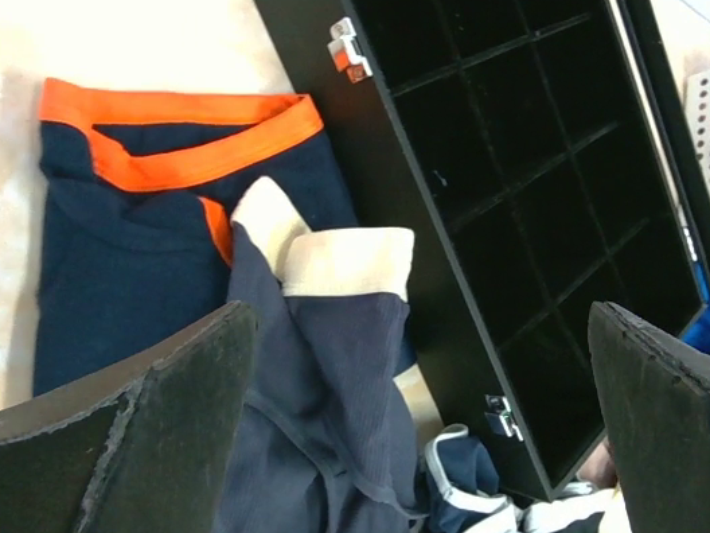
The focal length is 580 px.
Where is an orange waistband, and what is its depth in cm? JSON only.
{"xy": [80, 107], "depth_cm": 25.5}
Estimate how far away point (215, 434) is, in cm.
12.0
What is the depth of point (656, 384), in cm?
10.6
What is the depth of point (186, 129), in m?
0.302
